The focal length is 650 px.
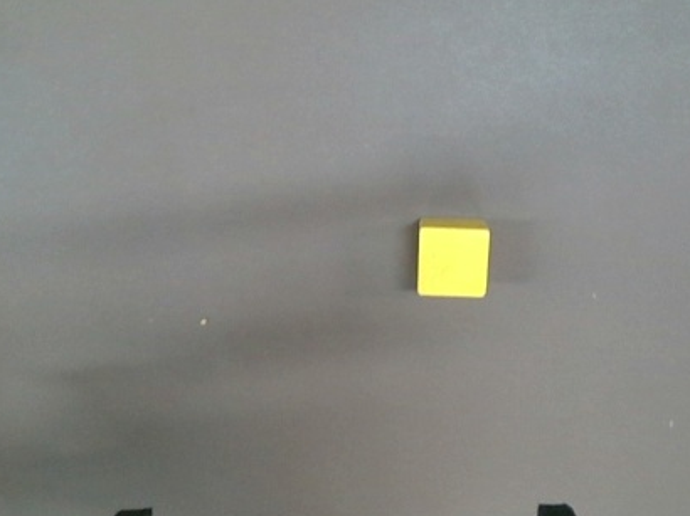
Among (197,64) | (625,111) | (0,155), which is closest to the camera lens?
(625,111)

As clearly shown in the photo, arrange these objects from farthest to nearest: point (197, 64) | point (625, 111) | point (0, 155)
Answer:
point (0, 155) > point (197, 64) > point (625, 111)

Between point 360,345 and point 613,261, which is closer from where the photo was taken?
point 613,261

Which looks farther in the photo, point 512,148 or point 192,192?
point 192,192

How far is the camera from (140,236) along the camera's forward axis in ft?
1.756

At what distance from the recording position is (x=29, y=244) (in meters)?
0.549

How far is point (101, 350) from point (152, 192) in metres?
0.145

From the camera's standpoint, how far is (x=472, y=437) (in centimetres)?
53.7

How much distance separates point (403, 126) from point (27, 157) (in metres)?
0.297

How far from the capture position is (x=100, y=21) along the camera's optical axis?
0.503 m

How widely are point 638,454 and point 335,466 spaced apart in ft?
0.839

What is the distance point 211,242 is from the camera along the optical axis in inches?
20.84

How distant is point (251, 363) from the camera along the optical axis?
54.7 cm

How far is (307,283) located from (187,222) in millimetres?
106

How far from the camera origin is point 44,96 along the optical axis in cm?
52.1

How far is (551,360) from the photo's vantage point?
1.684 ft

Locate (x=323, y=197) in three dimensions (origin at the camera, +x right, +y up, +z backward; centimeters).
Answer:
(-1.5, 4.6, -51.0)

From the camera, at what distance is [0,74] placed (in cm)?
52.1

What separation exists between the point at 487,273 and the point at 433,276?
39mm

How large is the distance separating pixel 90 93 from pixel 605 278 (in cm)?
42.2

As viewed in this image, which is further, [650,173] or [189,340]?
[189,340]

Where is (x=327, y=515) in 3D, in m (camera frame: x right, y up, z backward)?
(-0.015, -0.228, -0.569)

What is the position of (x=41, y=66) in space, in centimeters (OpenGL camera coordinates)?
(-23.1, 14.6, -51.6)
